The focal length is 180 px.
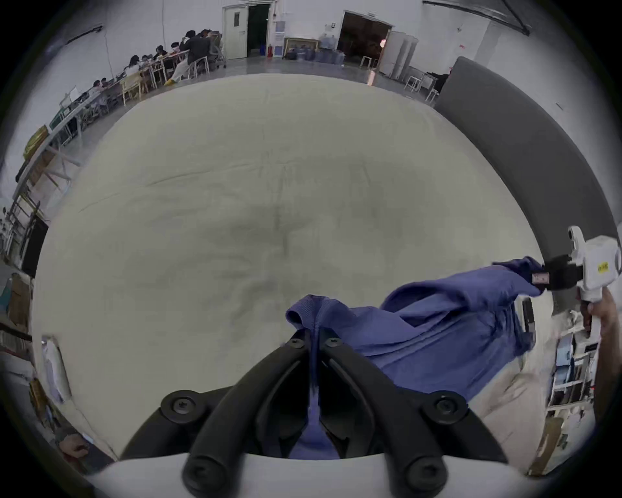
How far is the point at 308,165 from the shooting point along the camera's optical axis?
0.32 meters

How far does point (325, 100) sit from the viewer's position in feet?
1.67

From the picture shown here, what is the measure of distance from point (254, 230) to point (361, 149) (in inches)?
12.22

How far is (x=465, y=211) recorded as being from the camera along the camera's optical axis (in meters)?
0.35

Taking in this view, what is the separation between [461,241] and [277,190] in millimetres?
375

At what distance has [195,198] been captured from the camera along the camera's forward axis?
0.26m

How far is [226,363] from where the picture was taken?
0.17 meters

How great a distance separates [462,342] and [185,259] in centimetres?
43.2

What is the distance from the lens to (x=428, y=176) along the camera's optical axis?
0.38 m

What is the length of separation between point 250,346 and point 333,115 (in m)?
0.58

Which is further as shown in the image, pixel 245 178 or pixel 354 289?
pixel 245 178

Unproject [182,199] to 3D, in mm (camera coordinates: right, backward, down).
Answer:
(-219, -258, -85)

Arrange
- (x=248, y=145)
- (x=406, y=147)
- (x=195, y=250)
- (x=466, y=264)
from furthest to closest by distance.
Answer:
(x=406, y=147), (x=248, y=145), (x=466, y=264), (x=195, y=250)

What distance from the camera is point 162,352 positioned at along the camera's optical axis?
6.22 inches

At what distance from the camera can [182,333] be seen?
175mm

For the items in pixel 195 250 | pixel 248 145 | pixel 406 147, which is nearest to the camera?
pixel 195 250

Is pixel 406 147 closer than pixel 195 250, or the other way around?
pixel 195 250

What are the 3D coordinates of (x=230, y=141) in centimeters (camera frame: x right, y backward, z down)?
(-18.0, -33.9, -23.9)

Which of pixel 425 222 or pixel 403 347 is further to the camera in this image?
pixel 425 222

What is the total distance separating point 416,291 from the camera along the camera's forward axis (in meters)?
0.22

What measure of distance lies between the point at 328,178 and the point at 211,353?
32.3 cm

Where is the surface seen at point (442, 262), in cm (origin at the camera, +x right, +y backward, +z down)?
(22.7, -26.9, 2.3)

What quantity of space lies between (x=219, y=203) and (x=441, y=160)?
620 mm
